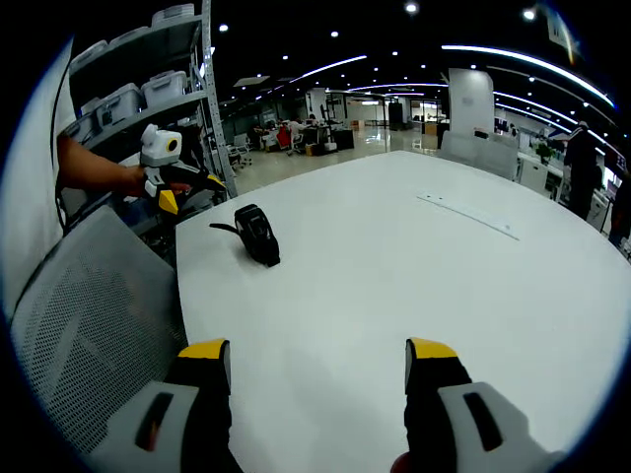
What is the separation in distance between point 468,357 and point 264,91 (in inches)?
283.36

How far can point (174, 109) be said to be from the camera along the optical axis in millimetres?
727

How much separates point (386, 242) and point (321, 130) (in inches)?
202.63

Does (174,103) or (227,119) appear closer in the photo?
(174,103)

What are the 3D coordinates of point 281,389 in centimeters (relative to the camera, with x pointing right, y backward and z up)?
(-3.8, -16.9, -14.6)

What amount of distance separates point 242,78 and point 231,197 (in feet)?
16.645

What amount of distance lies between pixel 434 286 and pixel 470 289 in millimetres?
60

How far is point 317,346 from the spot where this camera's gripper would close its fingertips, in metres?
0.099

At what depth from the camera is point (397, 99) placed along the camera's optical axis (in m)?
5.091

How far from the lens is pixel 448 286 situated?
0.251 metres

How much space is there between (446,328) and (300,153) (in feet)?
17.856

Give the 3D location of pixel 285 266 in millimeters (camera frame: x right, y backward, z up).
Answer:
(-54, -330, -37)

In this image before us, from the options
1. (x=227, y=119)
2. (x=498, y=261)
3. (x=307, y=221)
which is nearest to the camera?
(x=498, y=261)

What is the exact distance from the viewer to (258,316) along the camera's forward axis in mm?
251

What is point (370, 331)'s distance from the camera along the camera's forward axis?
0.712 feet

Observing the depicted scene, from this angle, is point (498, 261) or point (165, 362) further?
point (498, 261)

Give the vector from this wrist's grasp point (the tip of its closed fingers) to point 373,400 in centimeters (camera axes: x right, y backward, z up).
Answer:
(4.7, -2.5, -8.6)

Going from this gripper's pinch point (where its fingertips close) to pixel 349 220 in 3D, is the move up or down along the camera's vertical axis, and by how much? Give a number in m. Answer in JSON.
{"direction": "up", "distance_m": 0.110}

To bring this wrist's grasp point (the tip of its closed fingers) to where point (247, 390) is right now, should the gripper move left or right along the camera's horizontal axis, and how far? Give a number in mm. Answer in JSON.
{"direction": "left", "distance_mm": 78}

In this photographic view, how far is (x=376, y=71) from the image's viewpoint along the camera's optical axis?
4.720 metres

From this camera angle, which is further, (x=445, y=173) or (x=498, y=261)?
(x=445, y=173)

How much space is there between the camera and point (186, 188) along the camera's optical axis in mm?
334

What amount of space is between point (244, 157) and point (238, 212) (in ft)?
17.616

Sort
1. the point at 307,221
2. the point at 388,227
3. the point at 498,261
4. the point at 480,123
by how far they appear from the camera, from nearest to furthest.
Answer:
the point at 498,261, the point at 388,227, the point at 307,221, the point at 480,123

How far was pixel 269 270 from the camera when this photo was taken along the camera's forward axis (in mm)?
326

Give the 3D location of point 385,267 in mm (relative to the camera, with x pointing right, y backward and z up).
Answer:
(100, -301, -36)

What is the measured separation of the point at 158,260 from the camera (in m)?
0.316
